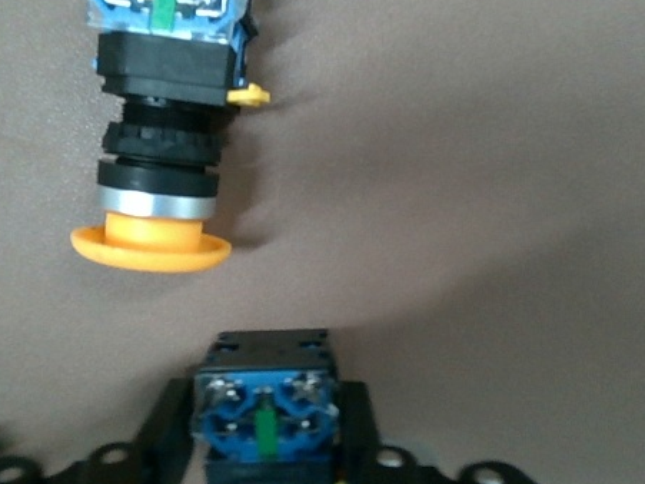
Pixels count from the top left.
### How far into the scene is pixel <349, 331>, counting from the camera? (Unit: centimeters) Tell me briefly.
Looking through the camera, pixel <349, 331> is about 16.3 centimeters away.

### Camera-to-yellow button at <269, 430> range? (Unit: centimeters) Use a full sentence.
The camera sees the yellow button at <269, 430> at a depth of 14.0 centimeters.

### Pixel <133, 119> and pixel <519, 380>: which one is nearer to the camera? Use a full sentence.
In this photo, of pixel <133, 119> and pixel <519, 380>, the one closer to the camera is pixel <133, 119>.

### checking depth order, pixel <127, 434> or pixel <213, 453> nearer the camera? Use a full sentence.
Between pixel <213, 453> and pixel <127, 434>, the nearer to the camera turns out to be pixel <213, 453>.

